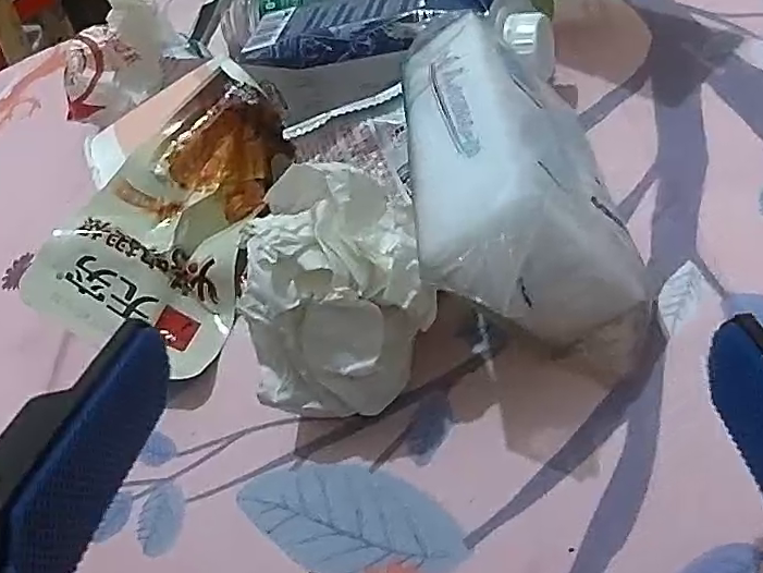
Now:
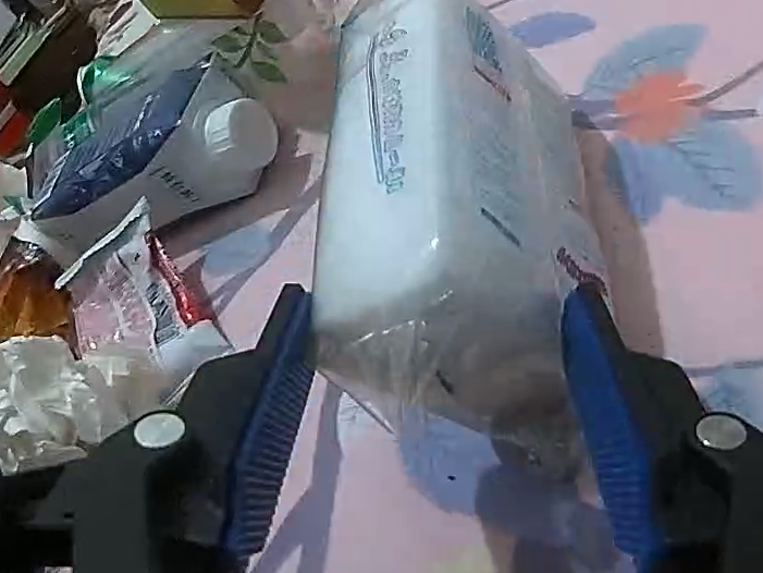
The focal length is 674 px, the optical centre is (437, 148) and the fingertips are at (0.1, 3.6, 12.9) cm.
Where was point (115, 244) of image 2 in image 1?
[373, 111]
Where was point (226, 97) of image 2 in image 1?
[524, 7]
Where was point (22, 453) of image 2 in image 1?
[312, 293]
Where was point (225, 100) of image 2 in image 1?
[525, 9]
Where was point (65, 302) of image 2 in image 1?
[276, 155]
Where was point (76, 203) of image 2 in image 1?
[312, 59]
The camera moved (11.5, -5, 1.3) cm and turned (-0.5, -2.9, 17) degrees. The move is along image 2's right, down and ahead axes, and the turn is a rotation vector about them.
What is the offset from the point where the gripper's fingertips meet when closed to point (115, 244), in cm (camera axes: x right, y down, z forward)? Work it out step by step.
Same point in image 1: (373, 111)
Lens distortion: too large to triangulate
Estimated depth ≈ 25.2 cm
Right of the camera ≈ -13.2 cm
Down from the camera ≈ 3.9 cm
From the fingertips = (right, down, depth) - fingertips = (-13.2, 3.9, 25.2) - (0.1, 3.6, 12.9) = (-13.3, 0.3, 12.3) cm
Would closing now pinch that exact spot? no
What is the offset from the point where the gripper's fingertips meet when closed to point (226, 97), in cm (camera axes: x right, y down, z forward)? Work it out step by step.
Same point in image 1: (524, 7)
Lens distortion: small
Corrected for the turn = (524, 7) rotated by (0.5, 2.9, -17) degrees = (512, -24)
Parallax in x = 512 - 226 = 286 px
Pixels from centre = 512 - 437 = 75 px
Depth = (focal length × move right - pixels from centre × move ahead) / parallax = (674 × 11.5 - 75 × 1.3) / 286 = (7751 - 97.5) / 286 = 7653.5 / 286 = 26.8 cm
Right of the camera ≈ -8.7 cm
Down from the camera ≈ -2.1 cm
From the fingertips = (right, down, depth) - fingertips = (-8.7, -2.1, 26.8) - (0.1, 3.6, 12.9) = (-8.8, -5.7, 13.9) cm
Would closing now pinch that exact spot? no
